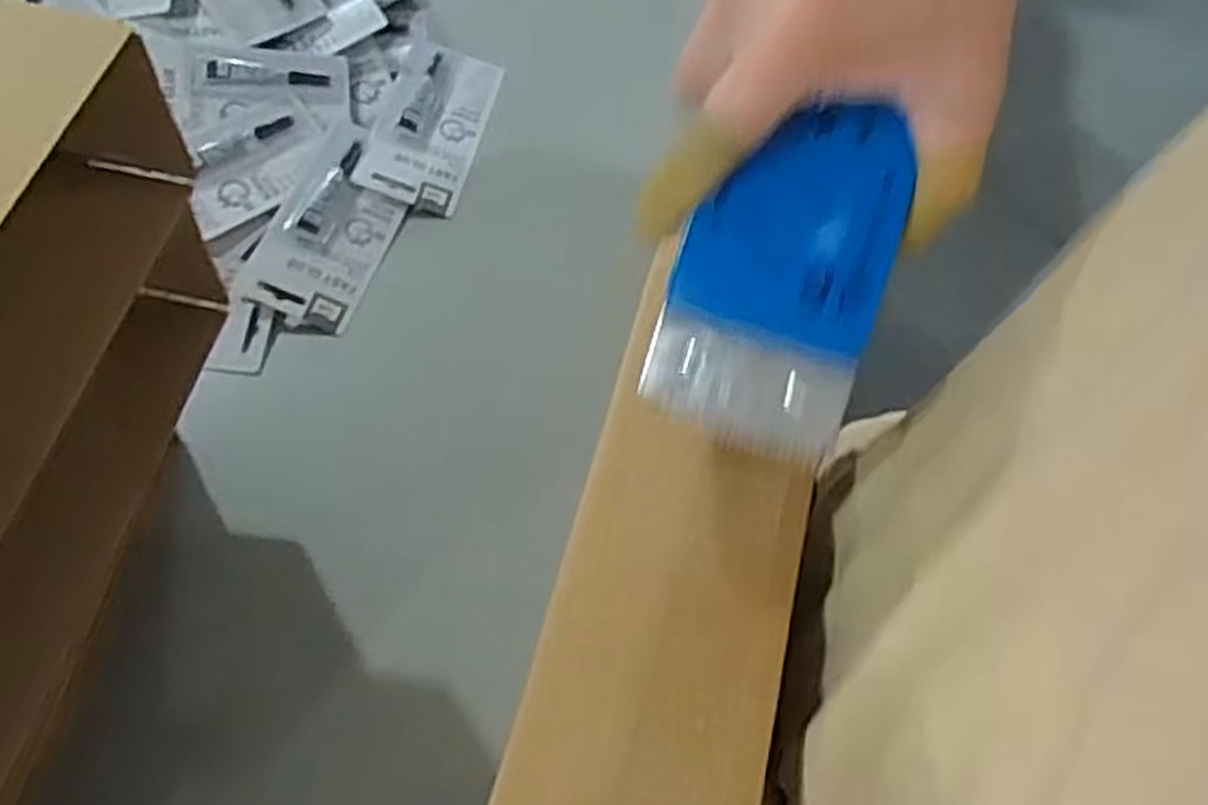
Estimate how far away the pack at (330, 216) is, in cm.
64.5
